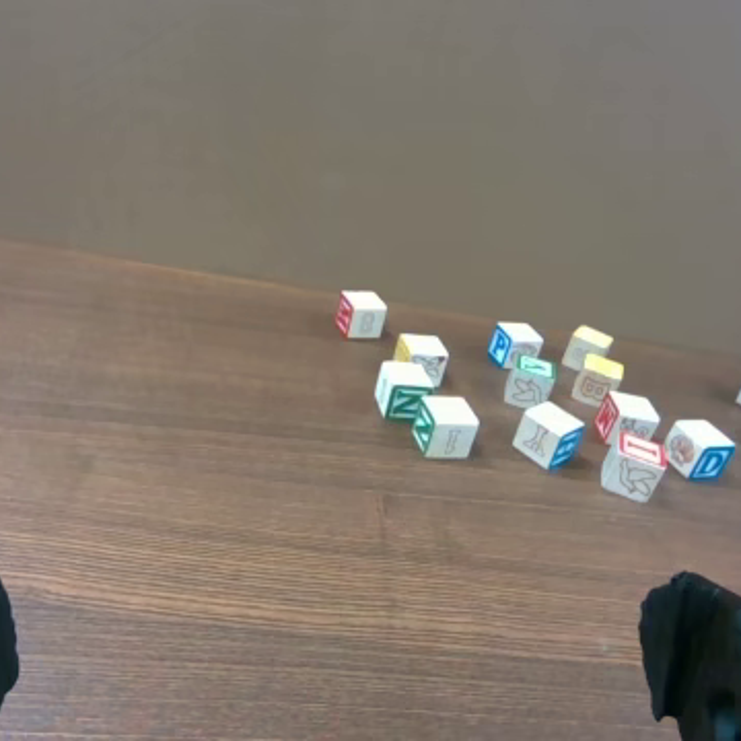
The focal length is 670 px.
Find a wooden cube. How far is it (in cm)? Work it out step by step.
Position in the image: (634, 460)
Opposite edges: (605, 457), (661, 478)
Apparent span = sqrt((661 - 605)^2 + (478 - 457)^2) = 60 px
True span: about 3.6 cm
Depth = focal length * true span / apparent span = 670 * 3.6 / 60 = 40.2 cm
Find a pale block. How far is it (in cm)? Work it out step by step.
Position in the image: (447, 425)
Opposite edges: (412, 427), (478, 427)
Apparent span = 478 - 412 = 66 px
True span: about 4.2 cm
Depth = focal length * true span / apparent span = 670 * 4.2 / 66 = 42.6 cm
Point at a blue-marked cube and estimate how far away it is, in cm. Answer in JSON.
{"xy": [515, 340], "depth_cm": 54.5}
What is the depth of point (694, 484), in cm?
46.2
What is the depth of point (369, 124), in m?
0.558
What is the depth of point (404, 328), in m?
0.593
